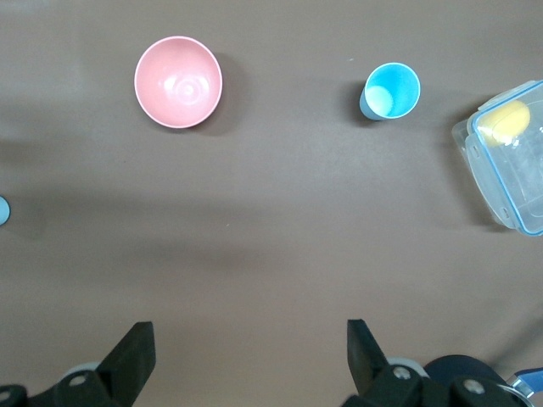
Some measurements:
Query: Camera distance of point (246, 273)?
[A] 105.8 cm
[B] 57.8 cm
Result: B
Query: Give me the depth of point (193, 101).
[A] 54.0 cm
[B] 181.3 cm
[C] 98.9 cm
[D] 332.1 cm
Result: A
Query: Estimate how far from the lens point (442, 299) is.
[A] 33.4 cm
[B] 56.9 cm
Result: B
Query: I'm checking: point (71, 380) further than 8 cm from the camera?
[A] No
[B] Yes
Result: B
